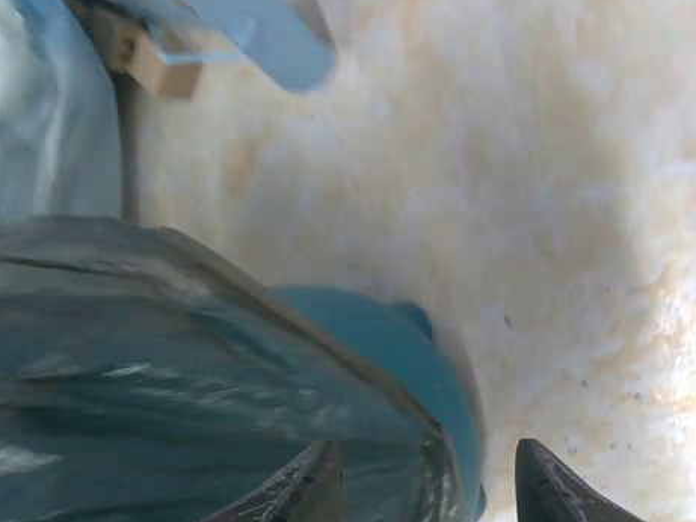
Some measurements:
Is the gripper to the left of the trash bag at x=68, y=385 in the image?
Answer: No
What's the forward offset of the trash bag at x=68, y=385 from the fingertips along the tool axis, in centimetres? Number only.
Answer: 2.5
